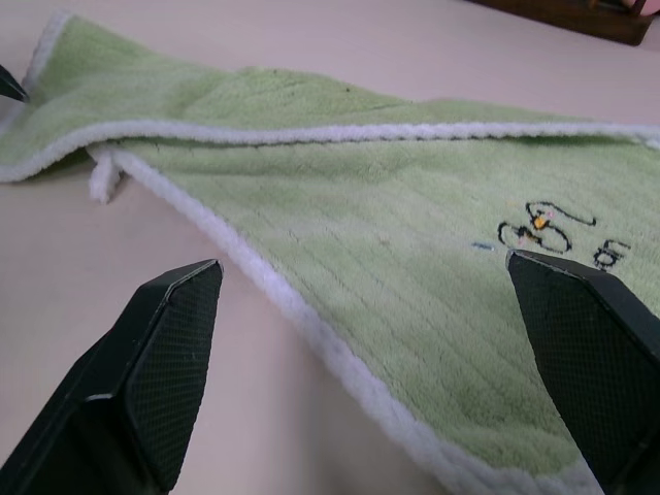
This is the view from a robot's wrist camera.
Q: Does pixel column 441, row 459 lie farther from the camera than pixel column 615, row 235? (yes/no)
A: no
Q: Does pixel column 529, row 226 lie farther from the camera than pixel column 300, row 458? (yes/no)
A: yes
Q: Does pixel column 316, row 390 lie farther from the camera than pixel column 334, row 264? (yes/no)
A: no
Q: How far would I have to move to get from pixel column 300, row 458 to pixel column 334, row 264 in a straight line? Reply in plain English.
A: Approximately 7.3 cm.
